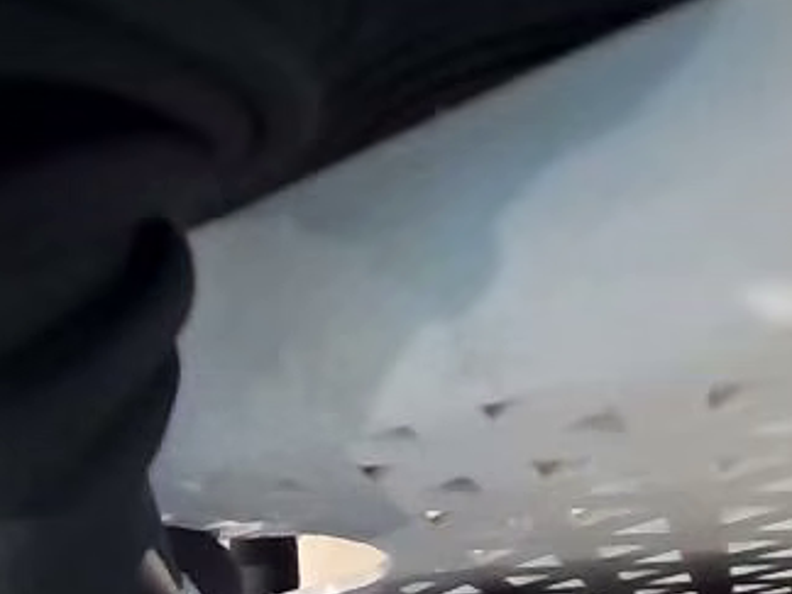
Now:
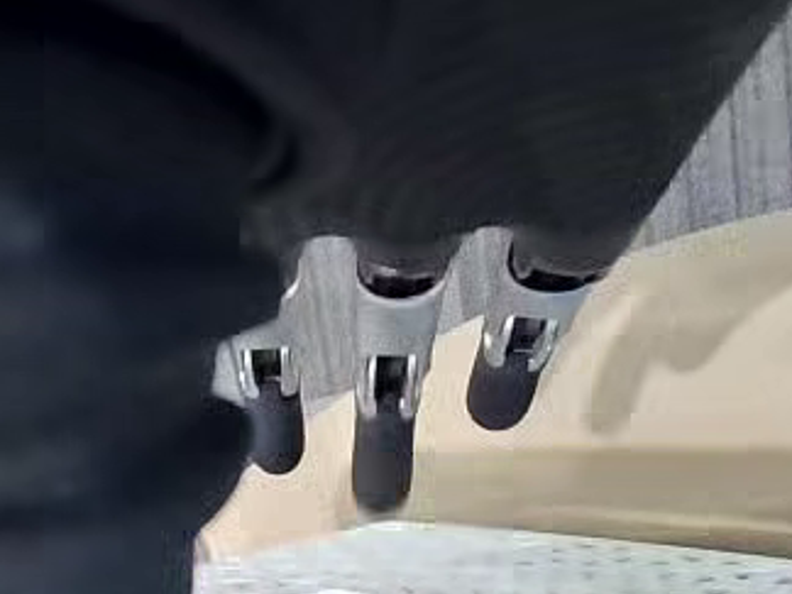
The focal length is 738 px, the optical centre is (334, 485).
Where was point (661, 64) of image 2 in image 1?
on the gripper
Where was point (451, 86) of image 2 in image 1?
on the gripper
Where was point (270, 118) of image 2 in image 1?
on the gripper
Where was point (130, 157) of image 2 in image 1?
on the gripper
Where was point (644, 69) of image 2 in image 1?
on the gripper
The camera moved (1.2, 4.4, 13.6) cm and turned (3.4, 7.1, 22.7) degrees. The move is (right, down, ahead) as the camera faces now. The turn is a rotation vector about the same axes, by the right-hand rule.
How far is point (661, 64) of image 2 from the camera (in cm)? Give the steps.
In image 1: it moves with the camera, so can't triangulate
Depth ≈ 6.4 cm
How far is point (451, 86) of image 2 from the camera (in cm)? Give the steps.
In image 1: it moves with the camera, so can't triangulate
Depth ≈ 6.1 cm
